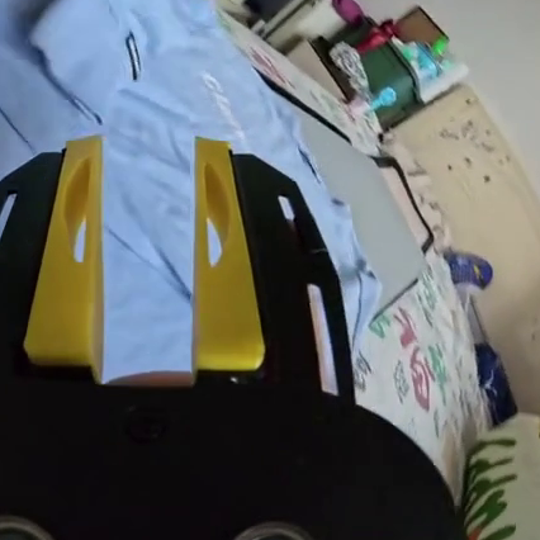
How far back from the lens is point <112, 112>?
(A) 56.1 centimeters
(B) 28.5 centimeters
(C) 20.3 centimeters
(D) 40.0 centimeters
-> (B)
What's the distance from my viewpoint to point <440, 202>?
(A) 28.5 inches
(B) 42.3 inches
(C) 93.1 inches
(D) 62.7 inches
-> (C)
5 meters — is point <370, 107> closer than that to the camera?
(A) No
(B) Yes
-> (B)
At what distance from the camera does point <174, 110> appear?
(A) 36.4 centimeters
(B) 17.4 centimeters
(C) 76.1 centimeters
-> (A)
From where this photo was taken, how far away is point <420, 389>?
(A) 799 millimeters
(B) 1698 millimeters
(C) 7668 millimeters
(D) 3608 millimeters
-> (A)
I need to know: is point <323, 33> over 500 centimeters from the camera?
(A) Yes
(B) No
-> (B)
